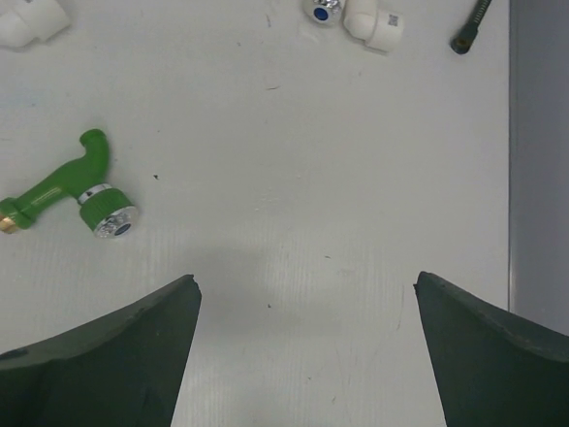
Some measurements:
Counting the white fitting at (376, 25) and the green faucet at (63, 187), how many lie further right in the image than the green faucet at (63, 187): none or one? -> One.
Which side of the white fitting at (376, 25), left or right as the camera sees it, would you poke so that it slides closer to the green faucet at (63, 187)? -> Right.
